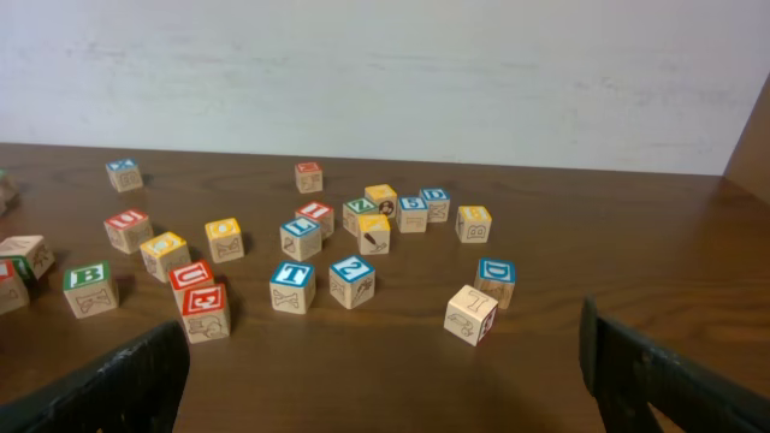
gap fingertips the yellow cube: 12.3 in.
